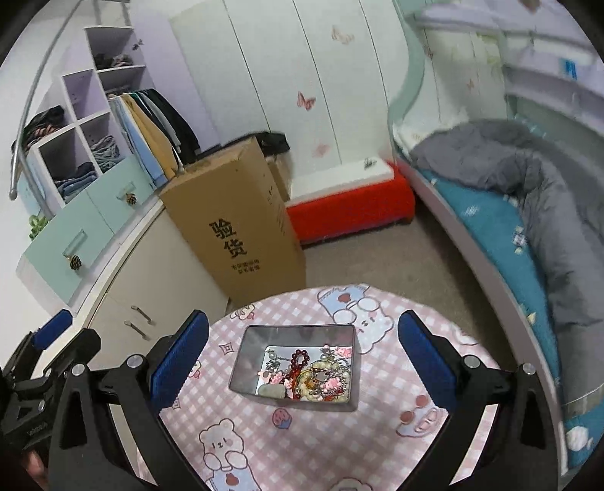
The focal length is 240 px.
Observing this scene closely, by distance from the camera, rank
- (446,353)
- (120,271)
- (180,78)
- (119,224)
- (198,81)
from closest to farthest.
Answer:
1. (446,353)
2. (120,271)
3. (119,224)
4. (180,78)
5. (198,81)

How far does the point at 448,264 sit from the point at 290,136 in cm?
123.2

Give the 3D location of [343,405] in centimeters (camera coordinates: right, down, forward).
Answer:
(4.2, 16.4, 19.9)

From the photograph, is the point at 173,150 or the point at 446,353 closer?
the point at 446,353

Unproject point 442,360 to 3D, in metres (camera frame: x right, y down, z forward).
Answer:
(0.050, 0.041, 0.066)

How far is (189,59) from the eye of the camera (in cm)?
101.4

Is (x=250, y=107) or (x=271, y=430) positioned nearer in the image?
(x=271, y=430)

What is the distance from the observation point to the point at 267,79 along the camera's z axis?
3.822 feet

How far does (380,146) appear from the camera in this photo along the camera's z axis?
1.443 meters

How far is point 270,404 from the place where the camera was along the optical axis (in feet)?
0.841

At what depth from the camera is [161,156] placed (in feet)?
3.175

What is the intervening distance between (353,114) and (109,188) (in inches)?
55.45

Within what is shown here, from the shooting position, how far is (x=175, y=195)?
2.904ft

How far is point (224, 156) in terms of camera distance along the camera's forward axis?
0.927 meters

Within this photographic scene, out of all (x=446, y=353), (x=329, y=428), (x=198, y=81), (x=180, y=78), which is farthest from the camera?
(x=198, y=81)

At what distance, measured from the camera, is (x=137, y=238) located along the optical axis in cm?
77.0

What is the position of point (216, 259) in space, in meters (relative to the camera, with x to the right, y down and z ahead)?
(-0.425, 0.070, 1.126)

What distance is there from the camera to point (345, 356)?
0.284 m

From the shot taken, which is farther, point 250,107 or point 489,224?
point 250,107

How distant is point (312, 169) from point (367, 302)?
137.1 cm

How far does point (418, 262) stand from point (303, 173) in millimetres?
950

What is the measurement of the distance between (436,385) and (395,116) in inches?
63.03

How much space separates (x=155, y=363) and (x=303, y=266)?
1.333m
